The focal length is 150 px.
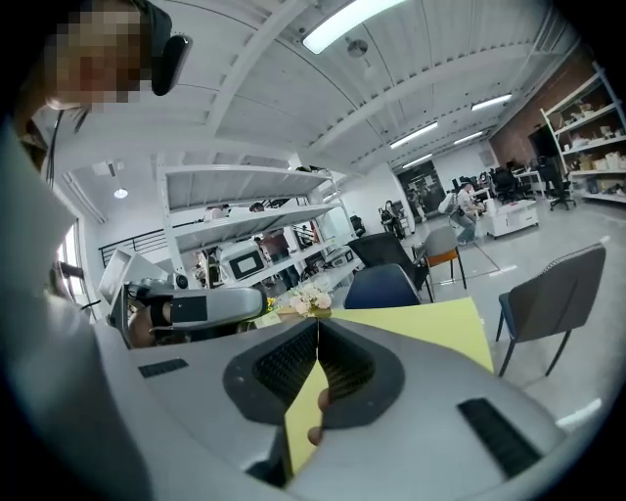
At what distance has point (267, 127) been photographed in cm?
182.9

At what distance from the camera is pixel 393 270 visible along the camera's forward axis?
2.529 feet

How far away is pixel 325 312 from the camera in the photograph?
57.5 centimetres

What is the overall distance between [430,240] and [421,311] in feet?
3.68

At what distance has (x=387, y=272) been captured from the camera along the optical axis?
78.9 centimetres

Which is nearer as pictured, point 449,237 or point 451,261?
point 449,237

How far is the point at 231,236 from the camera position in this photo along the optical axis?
1352mm

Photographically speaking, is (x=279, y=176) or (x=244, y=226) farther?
(x=279, y=176)

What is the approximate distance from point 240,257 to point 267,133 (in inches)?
83.85

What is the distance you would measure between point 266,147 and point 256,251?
5.885ft

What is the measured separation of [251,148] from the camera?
5.914ft

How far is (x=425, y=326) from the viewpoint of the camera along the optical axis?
1.119 feet

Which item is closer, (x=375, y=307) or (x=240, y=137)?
(x=375, y=307)

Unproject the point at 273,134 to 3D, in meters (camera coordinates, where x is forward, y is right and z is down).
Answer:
(2.031, -0.735, -1.821)

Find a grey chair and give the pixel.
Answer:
[552, 294]

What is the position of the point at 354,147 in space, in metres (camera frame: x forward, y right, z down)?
(3.306, 0.924, -2.510)

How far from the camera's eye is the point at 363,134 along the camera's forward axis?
282.0cm

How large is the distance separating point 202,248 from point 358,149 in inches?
160.58

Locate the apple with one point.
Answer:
(315, 435)
